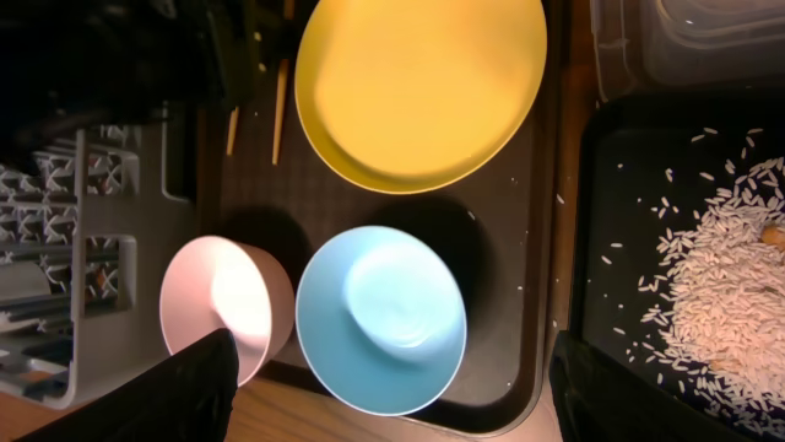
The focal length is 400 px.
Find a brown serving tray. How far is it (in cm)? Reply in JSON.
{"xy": [282, 206], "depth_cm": 34.2}
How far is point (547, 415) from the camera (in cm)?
25.9
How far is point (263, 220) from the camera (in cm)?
35.0
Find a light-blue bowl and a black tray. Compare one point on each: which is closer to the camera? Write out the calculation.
Light-blue bowl: at (380, 302), depth ≈ 30.0 cm
Black tray: at (639, 133), depth ≈ 24.1 cm
Depths: 24.1 < 30.0
Closer: black tray
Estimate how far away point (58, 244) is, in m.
0.441
